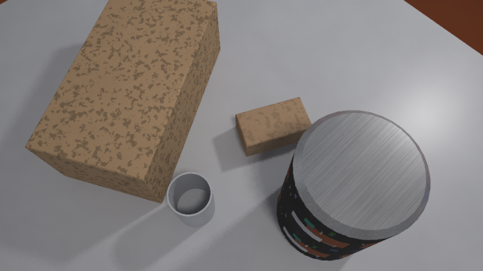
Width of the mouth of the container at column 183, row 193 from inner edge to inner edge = 1.2 inches
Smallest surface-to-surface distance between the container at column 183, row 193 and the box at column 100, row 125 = 0.5 inches
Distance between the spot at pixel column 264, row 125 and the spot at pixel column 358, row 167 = 4.6 inches
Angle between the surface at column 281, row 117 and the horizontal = 0 degrees
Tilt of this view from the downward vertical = 24 degrees
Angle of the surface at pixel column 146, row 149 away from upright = 90 degrees
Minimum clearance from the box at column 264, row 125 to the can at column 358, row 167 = 1.1 inches
